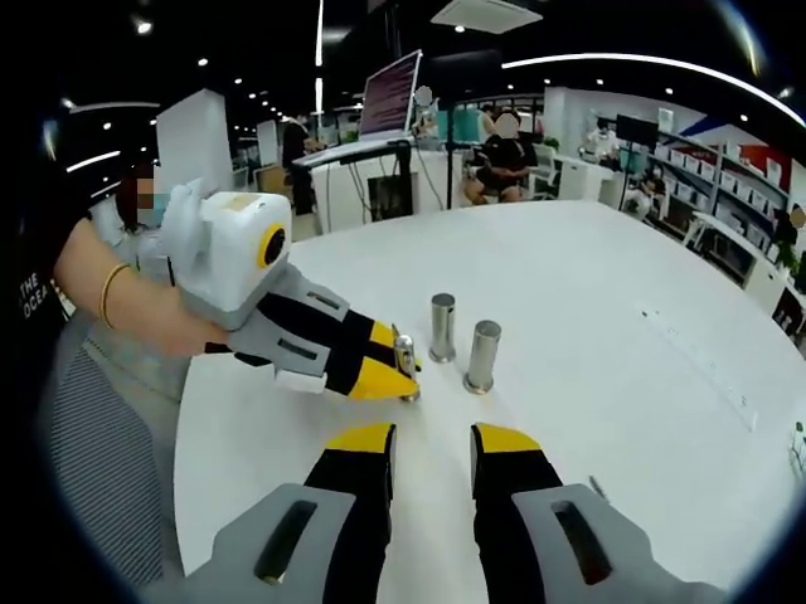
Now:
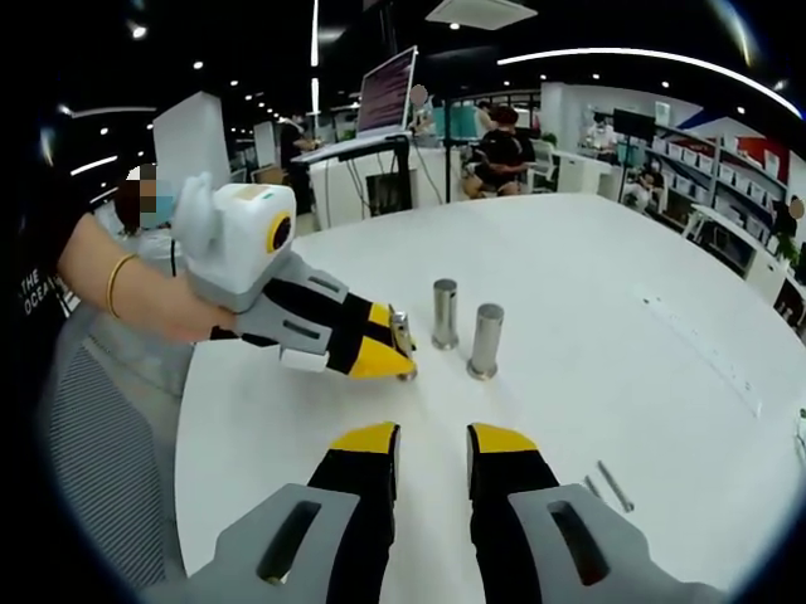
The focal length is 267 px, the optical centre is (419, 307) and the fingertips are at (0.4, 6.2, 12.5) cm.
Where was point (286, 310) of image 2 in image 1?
[282, 327]
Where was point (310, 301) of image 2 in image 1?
[308, 318]
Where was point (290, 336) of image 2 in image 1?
[285, 356]
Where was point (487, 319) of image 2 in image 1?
[484, 336]
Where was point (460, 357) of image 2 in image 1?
[456, 371]
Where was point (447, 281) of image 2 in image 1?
[446, 296]
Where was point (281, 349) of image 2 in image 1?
[276, 369]
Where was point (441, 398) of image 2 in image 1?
[438, 412]
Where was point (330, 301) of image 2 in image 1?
[329, 319]
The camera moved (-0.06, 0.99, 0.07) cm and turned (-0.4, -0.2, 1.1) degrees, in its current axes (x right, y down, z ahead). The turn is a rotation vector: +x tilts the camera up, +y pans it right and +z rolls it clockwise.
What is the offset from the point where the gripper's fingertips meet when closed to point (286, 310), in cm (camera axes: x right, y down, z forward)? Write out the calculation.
In image 1: (282, 327)
Lens distortion: too large to triangulate
Depth by eye: about 16.2 cm
Right of the camera: about -8.8 cm
Down from the camera: about 0.2 cm
From the fingertips = (right, down, depth) - fingertips = (-8.8, 0.2, 16.2) - (0.4, 6.2, 12.5) = (-9.2, -6.0, 3.7) cm
Between the fingers? no
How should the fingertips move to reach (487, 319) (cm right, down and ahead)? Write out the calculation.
In image 1: (484, 336)
Lens distortion: small
With the camera's turn undone = (484, 336) rotated by (0.4, 0.2, -1.1) degrees = (485, 333)
Parallax in y = 333 - 319 = 14 px
Pixels from centre = 333 - 307 = 26 px
Depth = (focal length * move down - pixels from centre * move ahead) / parallax = (267 * 0.99 - 26 * 0.07) / 14 = (264.33 - 1.82) / 14 = 262.51 / 14 = 18.8 cm
Right of the camera = (x - centre x) * depth / focal length = (487 - 419) * 18.8 / 267 = 4.8 cm
Down from the camera = (y - centre y) * depth / focal length = (319 - 307) * 18.8 / 267 = 0.8 cm
From the fingertips = (right, down, depth) - fingertips = (4.8, 0.8, 18.8) - (0.4, 6.2, 12.5) = (4.4, -5.4, 6.3) cm
Between the fingers? no
